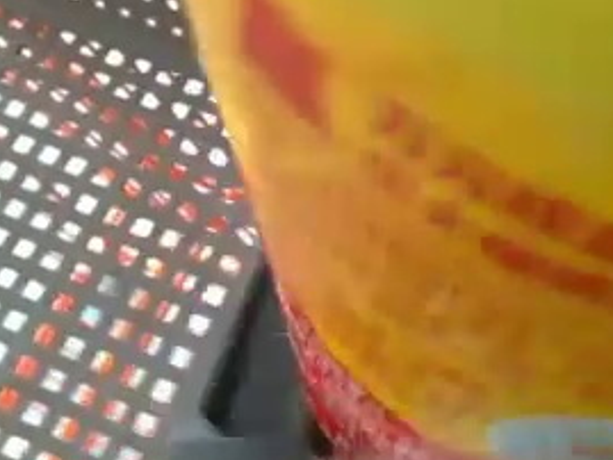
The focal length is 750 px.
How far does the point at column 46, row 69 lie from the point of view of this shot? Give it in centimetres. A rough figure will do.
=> 26 cm
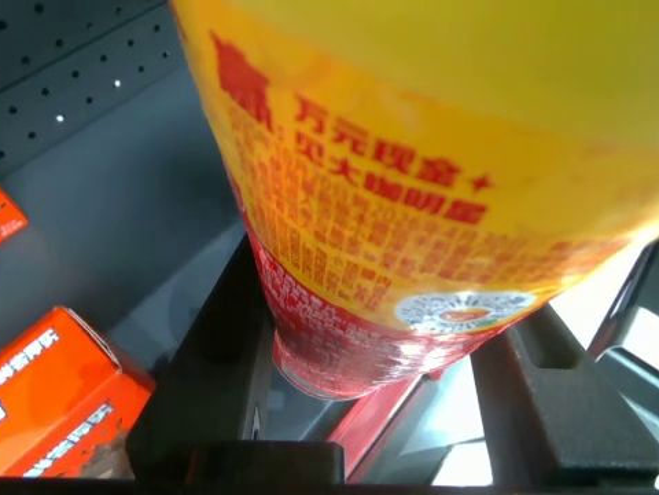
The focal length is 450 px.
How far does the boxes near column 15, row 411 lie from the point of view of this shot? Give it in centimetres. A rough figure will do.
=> 15 cm
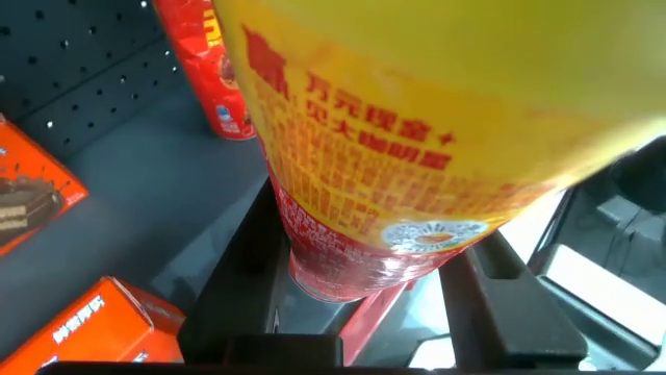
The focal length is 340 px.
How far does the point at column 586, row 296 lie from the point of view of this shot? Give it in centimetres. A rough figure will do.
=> 38 cm
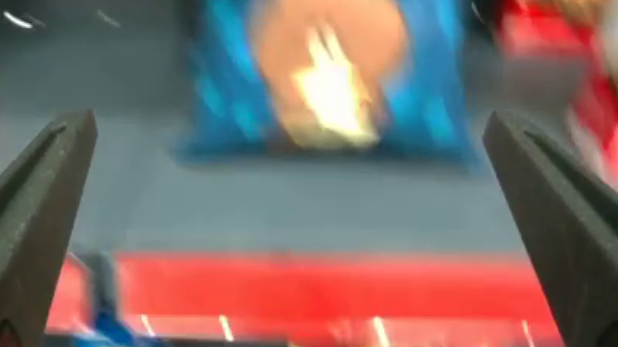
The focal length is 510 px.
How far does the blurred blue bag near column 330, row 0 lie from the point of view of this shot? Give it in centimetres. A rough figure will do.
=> 29 cm
